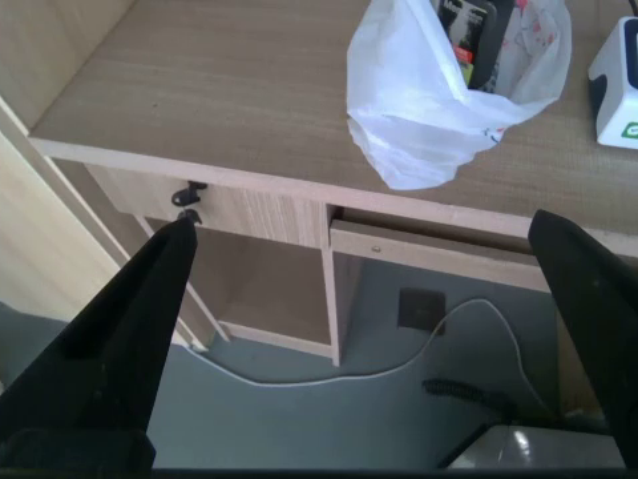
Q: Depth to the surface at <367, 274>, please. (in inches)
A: about 45.8 inches
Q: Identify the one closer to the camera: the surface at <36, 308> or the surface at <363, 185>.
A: the surface at <363, 185>
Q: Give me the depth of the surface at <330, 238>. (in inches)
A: about 20.9 inches
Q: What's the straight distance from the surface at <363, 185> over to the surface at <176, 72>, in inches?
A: about 10.9 inches
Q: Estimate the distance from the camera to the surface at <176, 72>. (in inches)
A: about 20.2 inches
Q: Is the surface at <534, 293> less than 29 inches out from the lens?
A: nope
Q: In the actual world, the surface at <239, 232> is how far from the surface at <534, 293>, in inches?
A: about 34.4 inches
